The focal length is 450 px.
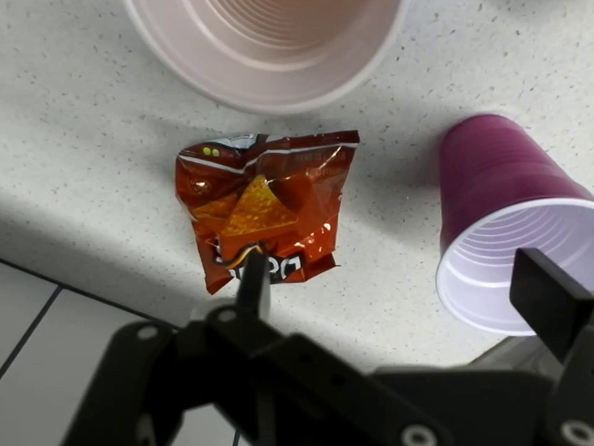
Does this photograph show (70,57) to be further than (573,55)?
Yes

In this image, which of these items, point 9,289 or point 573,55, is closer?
point 573,55

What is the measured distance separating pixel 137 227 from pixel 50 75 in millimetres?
129

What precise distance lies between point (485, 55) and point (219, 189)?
178mm

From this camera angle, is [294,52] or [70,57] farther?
[70,57]

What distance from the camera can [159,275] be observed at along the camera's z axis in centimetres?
41.4

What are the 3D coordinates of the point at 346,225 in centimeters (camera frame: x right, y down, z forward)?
(3.9, 0.2, 35.4)

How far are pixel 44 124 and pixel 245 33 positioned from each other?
224 millimetres

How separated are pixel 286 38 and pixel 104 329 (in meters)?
0.344

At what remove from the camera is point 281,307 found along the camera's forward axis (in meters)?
0.421

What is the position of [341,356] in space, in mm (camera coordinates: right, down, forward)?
(45, 134, 456)

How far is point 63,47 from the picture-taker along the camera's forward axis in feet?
0.958

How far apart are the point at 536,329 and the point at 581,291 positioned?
0.022m

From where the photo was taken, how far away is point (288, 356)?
9.2 cm

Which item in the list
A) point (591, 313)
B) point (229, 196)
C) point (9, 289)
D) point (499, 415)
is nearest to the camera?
point (499, 415)

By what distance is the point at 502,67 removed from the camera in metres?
0.268

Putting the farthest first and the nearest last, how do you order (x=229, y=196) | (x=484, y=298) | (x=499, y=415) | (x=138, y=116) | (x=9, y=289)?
(x=9, y=289), (x=138, y=116), (x=229, y=196), (x=484, y=298), (x=499, y=415)

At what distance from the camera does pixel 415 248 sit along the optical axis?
0.359 meters

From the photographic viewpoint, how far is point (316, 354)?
0.304ft

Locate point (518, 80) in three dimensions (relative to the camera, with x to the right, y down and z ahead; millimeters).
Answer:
(133, -86, 271)

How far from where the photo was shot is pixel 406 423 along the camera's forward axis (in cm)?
7.2

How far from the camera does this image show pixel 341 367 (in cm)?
8.9

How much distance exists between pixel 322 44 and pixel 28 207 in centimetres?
31.8
